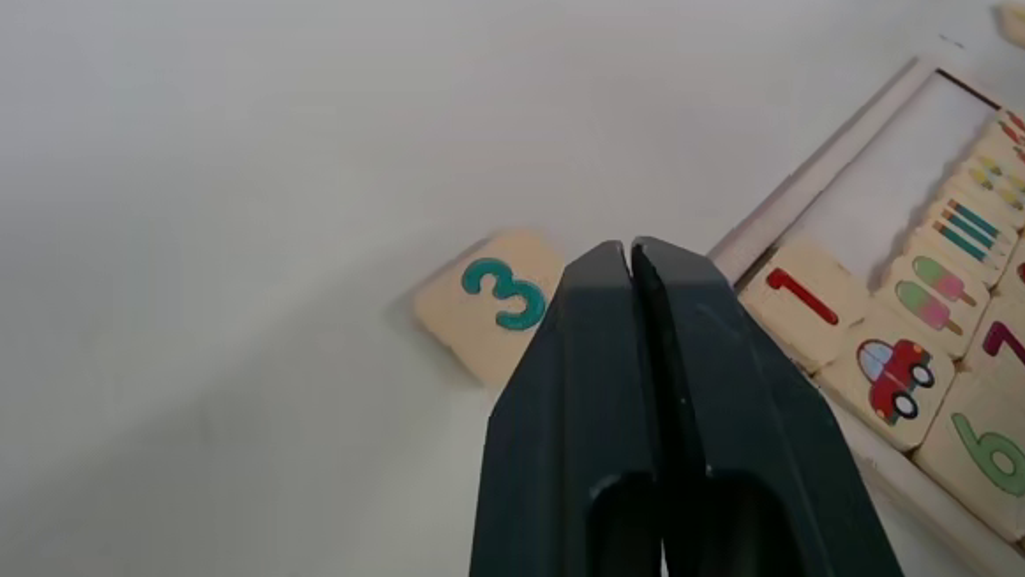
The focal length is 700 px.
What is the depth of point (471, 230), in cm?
17.4
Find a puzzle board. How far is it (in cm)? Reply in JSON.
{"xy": [974, 383], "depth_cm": 17.9}
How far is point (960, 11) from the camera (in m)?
0.339
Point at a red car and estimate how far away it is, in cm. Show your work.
Pixel: (895, 367)
Edge pixels: (891, 348), (911, 418)
Size in pixels = √((911 − 891)² + (418 − 348)²) = 73 px
Actual size ≈ 1.8 cm
Depth = focal length × actual size ÷ size in pixels = 700 × 1.8 ÷ 73 = 17.3 cm
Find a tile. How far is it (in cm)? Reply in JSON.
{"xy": [484, 306], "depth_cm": 15.9}
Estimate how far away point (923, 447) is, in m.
0.163
